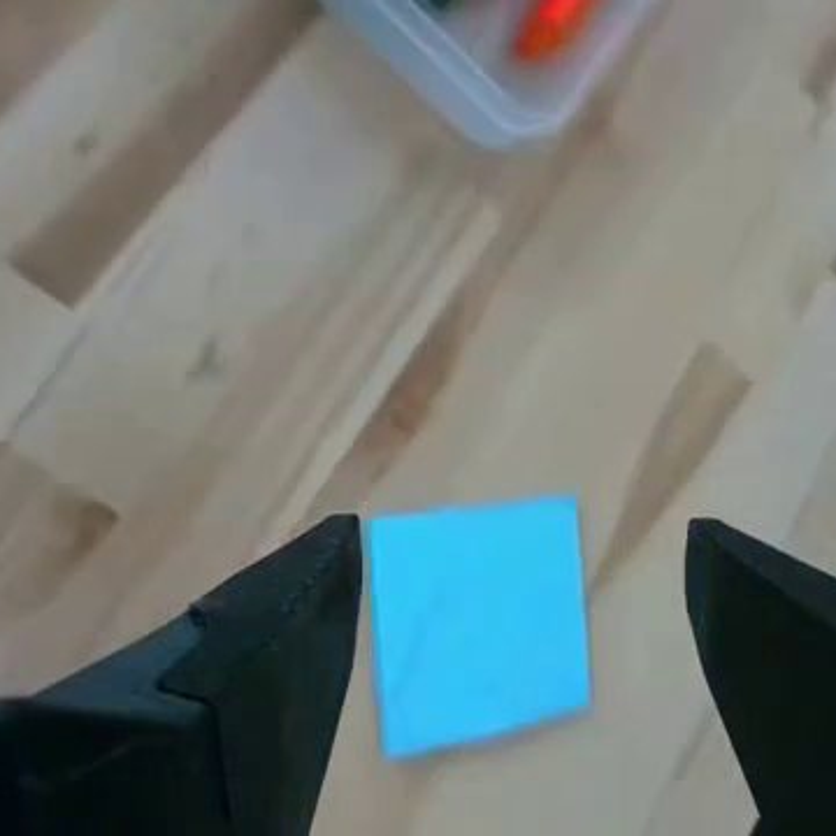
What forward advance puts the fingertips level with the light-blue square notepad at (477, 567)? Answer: about 0.126 m
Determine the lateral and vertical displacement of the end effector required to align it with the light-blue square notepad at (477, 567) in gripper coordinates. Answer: left by 0.008 m / down by 0.077 m
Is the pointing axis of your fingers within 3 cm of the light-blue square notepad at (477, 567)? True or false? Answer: false
